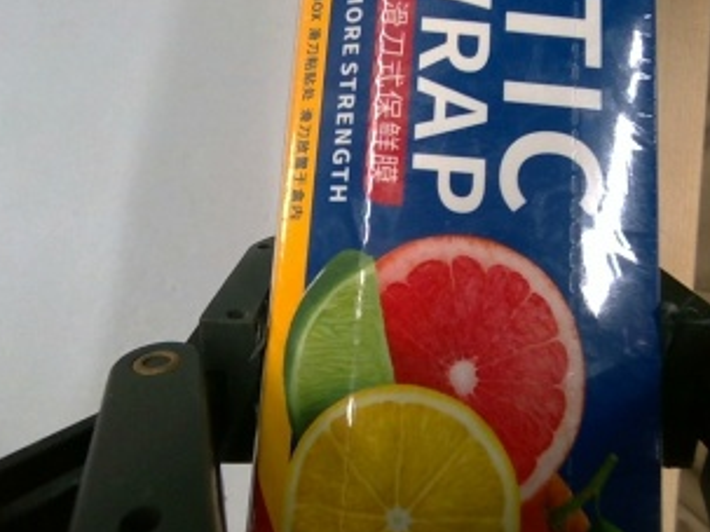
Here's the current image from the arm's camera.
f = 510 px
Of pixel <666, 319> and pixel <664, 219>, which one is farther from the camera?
Pixel <664, 219>, I'd say.

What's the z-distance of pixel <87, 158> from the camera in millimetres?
Looks like 182 mm.

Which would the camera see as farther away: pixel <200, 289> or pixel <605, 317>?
Pixel <200, 289>, by depth.

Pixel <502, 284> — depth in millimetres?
71 mm, roughly.

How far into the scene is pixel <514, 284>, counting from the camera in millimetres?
The depth is 71 mm.

